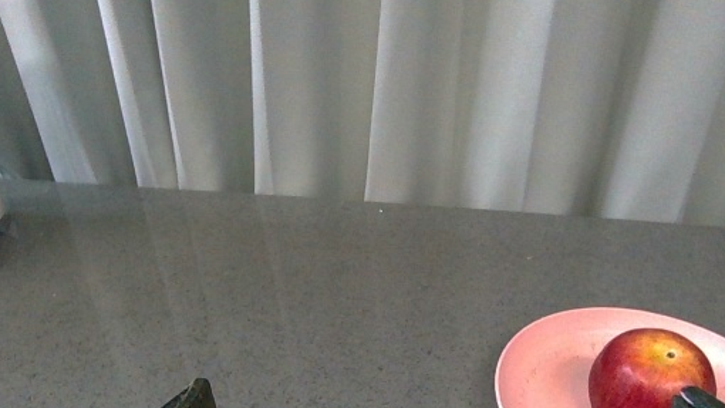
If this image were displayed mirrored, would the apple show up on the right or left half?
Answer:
Left.
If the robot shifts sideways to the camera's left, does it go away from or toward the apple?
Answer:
Away from.
